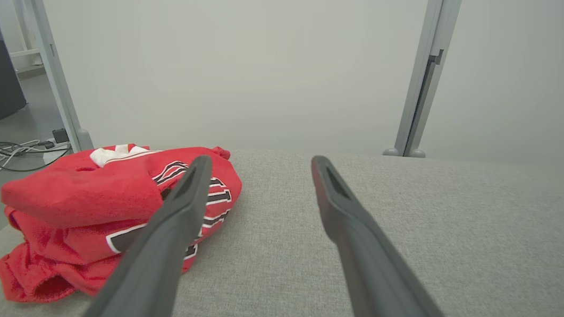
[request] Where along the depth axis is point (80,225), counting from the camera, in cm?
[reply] Maybe 17.7 centimetres.
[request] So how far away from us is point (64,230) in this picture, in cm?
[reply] Roughly 19.5 centimetres.
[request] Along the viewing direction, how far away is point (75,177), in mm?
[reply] Roughly 187 millimetres.
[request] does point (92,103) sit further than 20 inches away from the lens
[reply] yes
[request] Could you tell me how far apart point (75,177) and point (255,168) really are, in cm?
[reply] approx 24.1 centimetres
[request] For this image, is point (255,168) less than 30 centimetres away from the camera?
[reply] no
